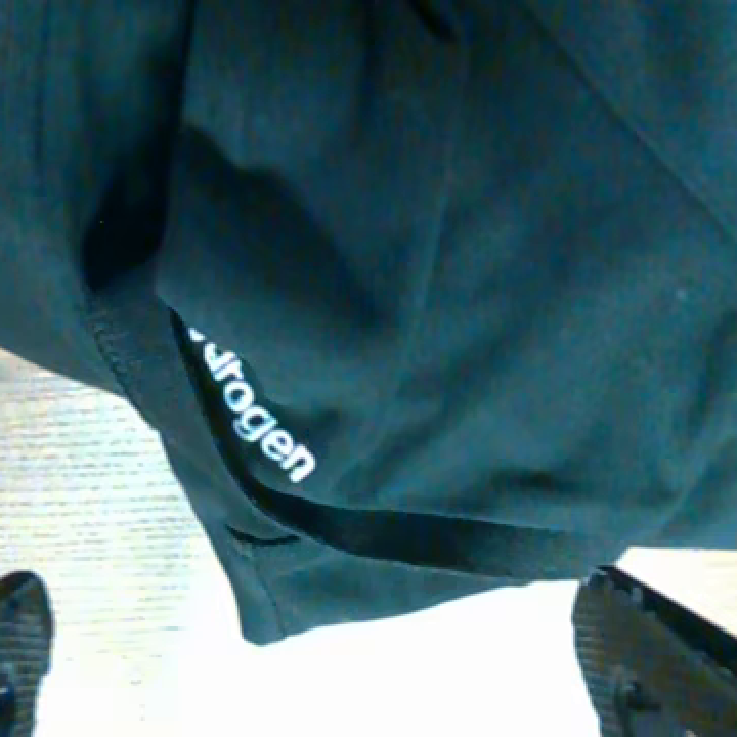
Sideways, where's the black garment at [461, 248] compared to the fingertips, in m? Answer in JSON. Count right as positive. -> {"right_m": 0.035}
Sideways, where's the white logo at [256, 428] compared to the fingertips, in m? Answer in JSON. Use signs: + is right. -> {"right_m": -0.013}
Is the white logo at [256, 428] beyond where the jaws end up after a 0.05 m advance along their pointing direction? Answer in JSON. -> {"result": true}
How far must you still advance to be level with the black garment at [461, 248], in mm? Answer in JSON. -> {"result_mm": 82}
